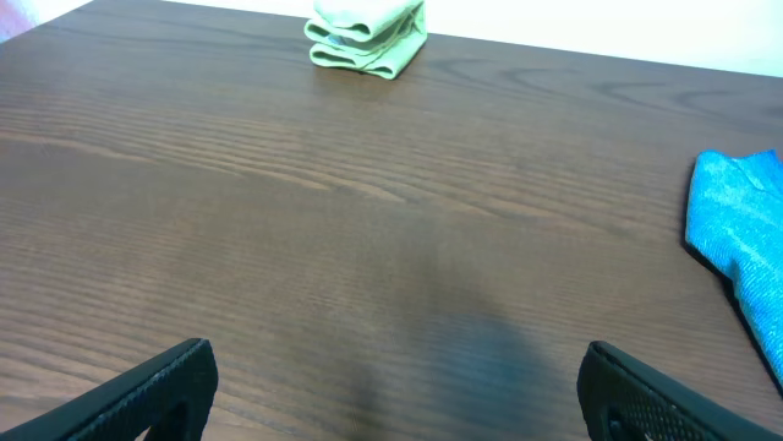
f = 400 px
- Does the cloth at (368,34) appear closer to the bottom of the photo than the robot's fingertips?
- No.
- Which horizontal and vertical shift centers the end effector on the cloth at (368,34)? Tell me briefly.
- 2.8 centimeters left and 6.4 centimeters up.
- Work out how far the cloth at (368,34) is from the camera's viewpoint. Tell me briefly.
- That's 42.8 centimeters.
